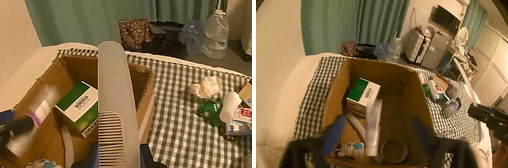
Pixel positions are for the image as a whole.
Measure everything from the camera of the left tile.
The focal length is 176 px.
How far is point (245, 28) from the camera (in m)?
1.318
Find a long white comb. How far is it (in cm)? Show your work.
Pixel: (116, 110)
Edge pixels: (98, 145), (139, 143)
Size in the image = √((139 − 98)² + (145 − 143)²) = 41 px
Physical size ≈ 2.6 cm
Depth = focal length × physical size / size in the image = 176 × 2.6 / 41 = 11.2 cm
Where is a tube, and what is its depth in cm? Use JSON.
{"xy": [40, 107], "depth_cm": 35.7}
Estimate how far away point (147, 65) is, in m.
0.515
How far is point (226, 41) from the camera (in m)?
1.299
